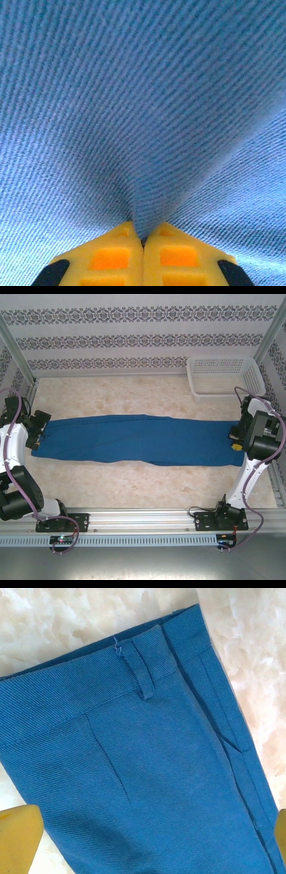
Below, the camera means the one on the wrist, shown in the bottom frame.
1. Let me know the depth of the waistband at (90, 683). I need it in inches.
7.7 in
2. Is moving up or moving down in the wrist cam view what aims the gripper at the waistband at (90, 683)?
up
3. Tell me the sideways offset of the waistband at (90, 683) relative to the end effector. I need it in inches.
2.3 in to the left
